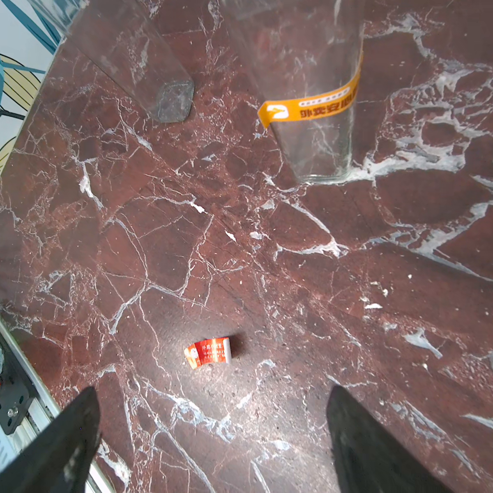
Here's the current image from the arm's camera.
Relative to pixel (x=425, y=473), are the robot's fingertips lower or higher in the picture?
higher

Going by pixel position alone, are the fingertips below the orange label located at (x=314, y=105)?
yes

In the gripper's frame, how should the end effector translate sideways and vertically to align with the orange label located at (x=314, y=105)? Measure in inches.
2.2 inches to the right, 3.3 inches up

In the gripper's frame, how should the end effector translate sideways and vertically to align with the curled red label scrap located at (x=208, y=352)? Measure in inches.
0.2 inches to the left, 5.4 inches down

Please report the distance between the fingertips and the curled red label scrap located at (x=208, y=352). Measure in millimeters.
roughly 202 millimeters

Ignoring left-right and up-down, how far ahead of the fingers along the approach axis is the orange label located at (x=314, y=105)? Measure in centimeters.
roughly 11.0 centimeters

